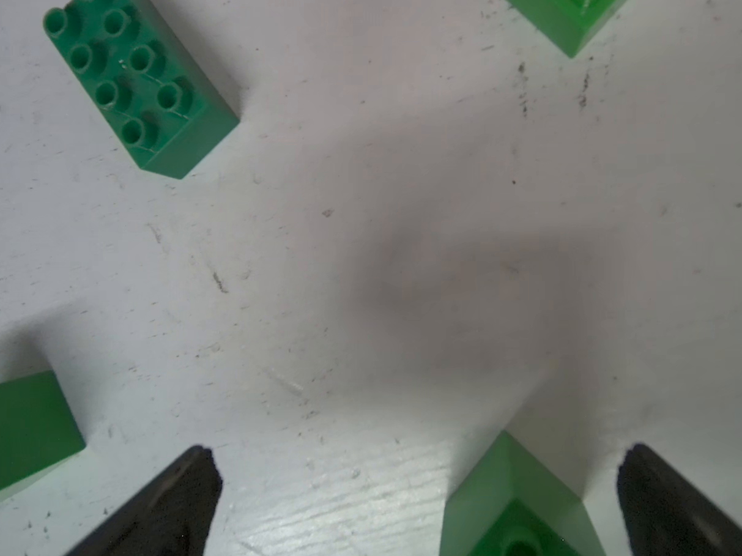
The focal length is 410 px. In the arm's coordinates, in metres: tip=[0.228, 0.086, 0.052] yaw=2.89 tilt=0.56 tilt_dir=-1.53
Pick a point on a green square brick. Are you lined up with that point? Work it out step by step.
Green square brick: pixel (518, 511)
Where the gripper would land: (444, 403)
Gap right in the image: about 0.023 m
Gap up in the image: about -0.012 m
Image right, in the arm's axes = (cos(yaw), sin(yaw)) = (cos(2.89), sin(2.89)) = (-0.969, 0.249)
Image up, in the arm's axes = (-sin(yaw), cos(yaw)) = (-0.249, -0.969)
Move = gap right * image right + gap up * image up = 0.023 * (-0.969, 0.249) + (-0.012) * (-0.249, -0.969) = (-0.019, 0.017) m
Target = tip + move = (0.228, 0.086) + (-0.019, 0.017) = (0.209, 0.103) m
Length of the move = sqrt((-0.019)^2 + 0.017^2) = 0.025 m
Lined up (within 0.02 m)? 0.025 >= 0.02, so no
